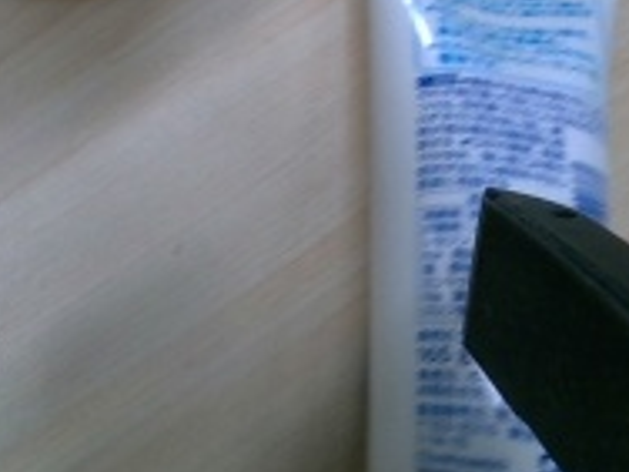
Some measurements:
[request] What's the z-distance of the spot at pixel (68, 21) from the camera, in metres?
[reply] 0.157m.
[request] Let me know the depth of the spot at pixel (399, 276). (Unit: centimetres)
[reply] 14.1cm.
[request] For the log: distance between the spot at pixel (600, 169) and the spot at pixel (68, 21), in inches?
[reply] 4.5in.
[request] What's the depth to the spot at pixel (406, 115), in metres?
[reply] 0.150m.
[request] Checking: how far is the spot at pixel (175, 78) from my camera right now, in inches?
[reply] 6.3in.
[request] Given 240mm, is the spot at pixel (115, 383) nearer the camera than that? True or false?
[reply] True.
